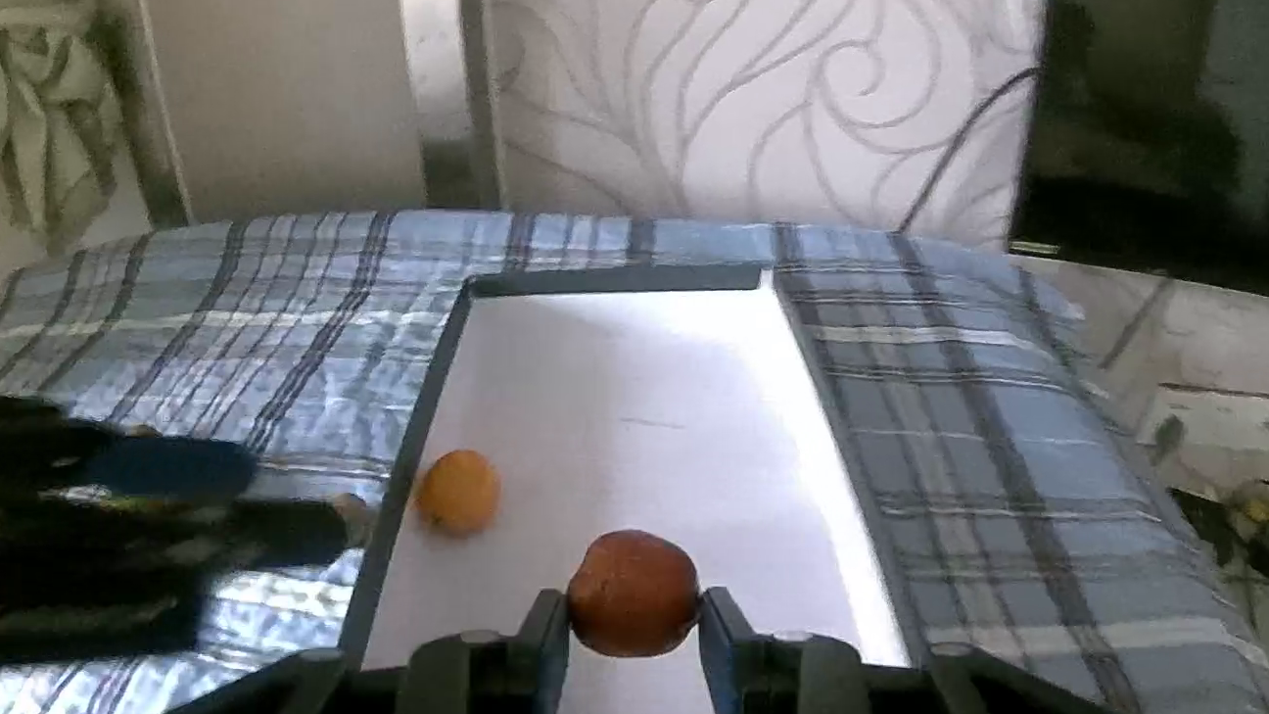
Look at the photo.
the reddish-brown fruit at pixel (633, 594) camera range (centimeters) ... 13.5
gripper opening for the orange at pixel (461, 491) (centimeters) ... 3.5
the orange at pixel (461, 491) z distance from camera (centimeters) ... 28.1
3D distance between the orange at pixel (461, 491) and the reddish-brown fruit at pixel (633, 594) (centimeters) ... 16.1
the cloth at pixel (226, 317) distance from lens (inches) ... 18.2
